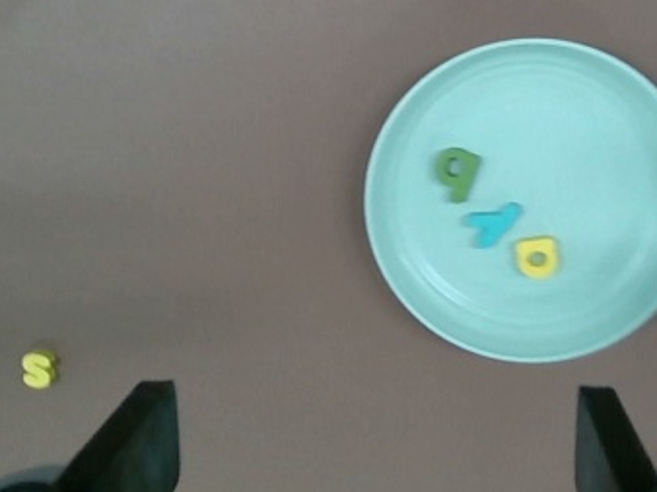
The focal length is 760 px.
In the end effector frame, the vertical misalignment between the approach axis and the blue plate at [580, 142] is 0.02 m up.
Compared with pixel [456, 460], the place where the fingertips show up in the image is higher.
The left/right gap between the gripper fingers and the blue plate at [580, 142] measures 0.10 m right.
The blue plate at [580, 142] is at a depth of 0.46 m.
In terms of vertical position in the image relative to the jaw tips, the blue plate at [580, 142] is further up.
